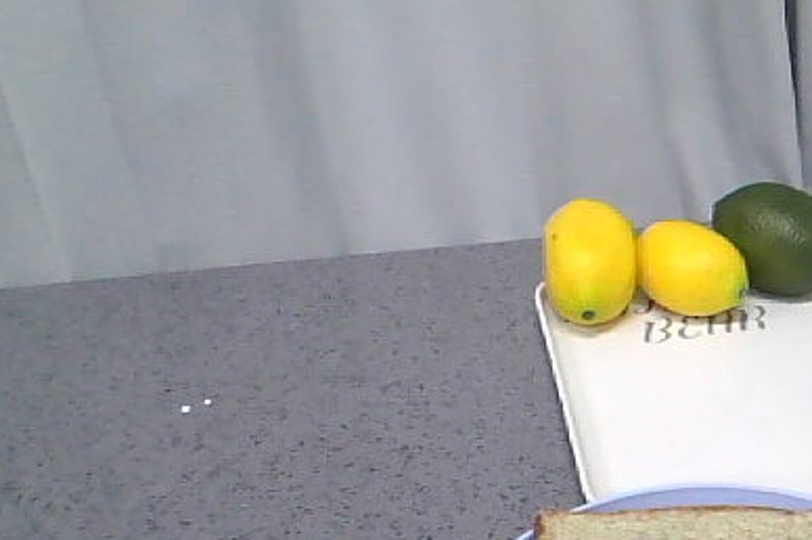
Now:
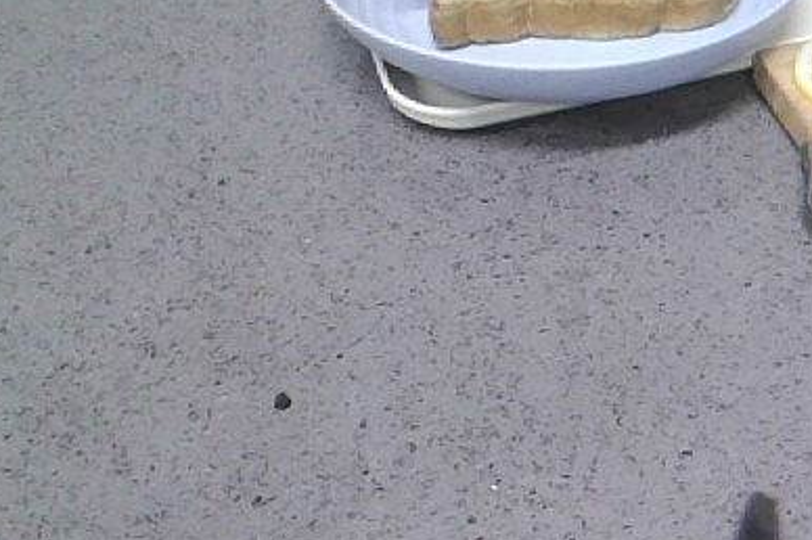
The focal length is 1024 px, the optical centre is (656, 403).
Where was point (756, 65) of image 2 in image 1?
out of view
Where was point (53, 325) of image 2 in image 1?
out of view
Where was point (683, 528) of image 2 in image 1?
out of view
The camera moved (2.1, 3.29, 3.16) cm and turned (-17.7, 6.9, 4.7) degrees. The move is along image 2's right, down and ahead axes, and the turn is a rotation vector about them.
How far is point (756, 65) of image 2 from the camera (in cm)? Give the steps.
Match in image 1: out of view, so can't triangulate
Depth: about 45.6 cm
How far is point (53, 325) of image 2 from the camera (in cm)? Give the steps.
Match in image 1: out of view, so can't triangulate
Depth: about 37.1 cm
